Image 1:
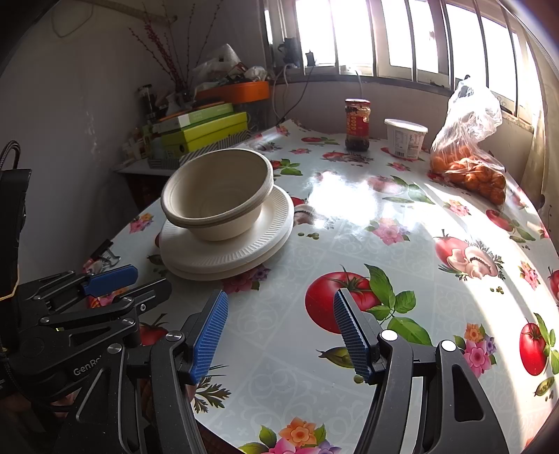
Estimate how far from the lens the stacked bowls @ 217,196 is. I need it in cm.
Roughly 27.4 centimetres from the viewpoint.
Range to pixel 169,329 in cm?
I'd say 17.0 centimetres.
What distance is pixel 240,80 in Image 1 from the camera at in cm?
That's 62.9 centimetres.
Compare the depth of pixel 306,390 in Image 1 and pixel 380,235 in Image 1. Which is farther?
Probably pixel 380,235 in Image 1.
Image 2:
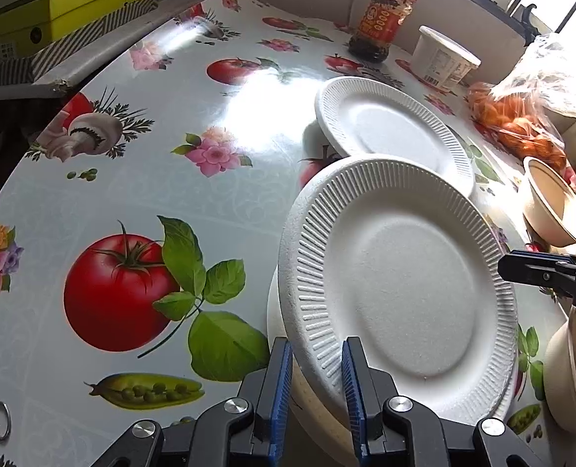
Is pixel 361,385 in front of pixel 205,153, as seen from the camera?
Yes
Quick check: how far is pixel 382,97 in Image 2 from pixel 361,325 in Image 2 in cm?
Straight line: 26.3 centimetres.
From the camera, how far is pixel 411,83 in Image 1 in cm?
Pixel 411,83 in Image 1 sits about 47.5 centimetres away.
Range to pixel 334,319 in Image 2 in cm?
13.1 centimetres.
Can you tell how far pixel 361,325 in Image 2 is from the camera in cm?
Looks like 13.9 centimetres.
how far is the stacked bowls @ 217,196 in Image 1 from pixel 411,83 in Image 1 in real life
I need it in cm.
Around 72.6 centimetres, point to point.
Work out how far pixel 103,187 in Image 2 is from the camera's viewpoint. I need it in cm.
17.6 centimetres or so.
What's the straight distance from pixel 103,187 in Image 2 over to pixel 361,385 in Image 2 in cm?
Just about 19.0 centimetres.
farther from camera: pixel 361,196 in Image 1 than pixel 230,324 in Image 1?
Yes
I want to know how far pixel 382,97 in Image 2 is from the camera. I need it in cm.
It's 30.1 centimetres away.
